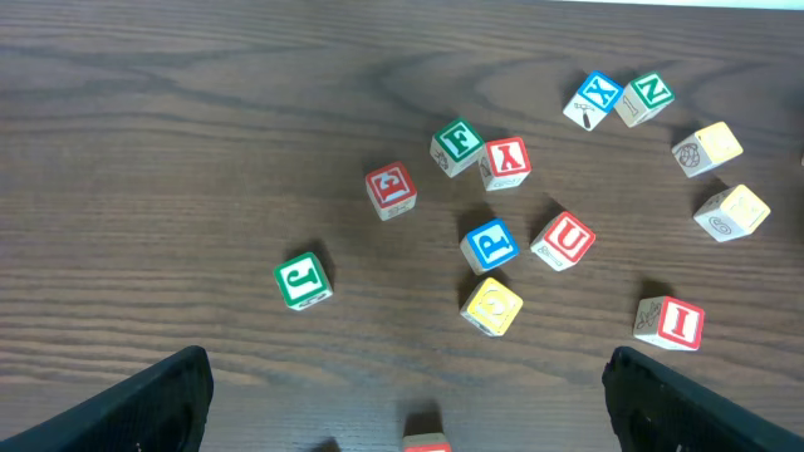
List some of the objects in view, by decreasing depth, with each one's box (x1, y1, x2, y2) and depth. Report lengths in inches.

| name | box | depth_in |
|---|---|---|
| green letter block | [614, 72, 675, 127] | 13.2 |
| yellow letter block | [672, 122, 742, 177] | 12.8 |
| green letter block | [430, 118, 485, 177] | 12.3 |
| red letter block | [479, 137, 531, 191] | 12.3 |
| yellow letter block | [693, 185, 770, 242] | 12.2 |
| red letter block | [366, 162, 417, 221] | 11.9 |
| red letter block | [531, 211, 595, 271] | 11.7 |
| blue letter block | [460, 218, 519, 275] | 11.6 |
| red letter block | [633, 296, 705, 350] | 11.2 |
| yellow letter block | [461, 277, 523, 336] | 11.1 |
| green letter block | [274, 252, 333, 310] | 11.0 |

